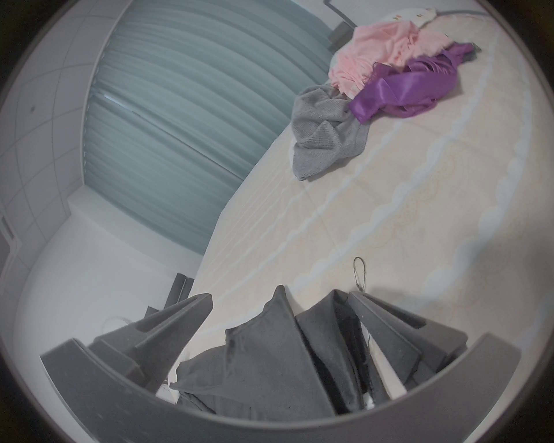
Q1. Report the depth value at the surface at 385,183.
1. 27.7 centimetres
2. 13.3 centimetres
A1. 2

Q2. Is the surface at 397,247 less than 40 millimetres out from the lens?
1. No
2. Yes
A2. 1

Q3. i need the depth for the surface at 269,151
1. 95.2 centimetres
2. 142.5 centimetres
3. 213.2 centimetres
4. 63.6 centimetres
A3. 1

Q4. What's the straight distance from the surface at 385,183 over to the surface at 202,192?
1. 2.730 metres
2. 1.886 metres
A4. 2

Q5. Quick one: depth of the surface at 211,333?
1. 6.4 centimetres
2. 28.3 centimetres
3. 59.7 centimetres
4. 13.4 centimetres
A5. 2

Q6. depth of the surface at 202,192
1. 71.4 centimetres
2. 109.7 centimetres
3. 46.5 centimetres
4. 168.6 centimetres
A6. 4

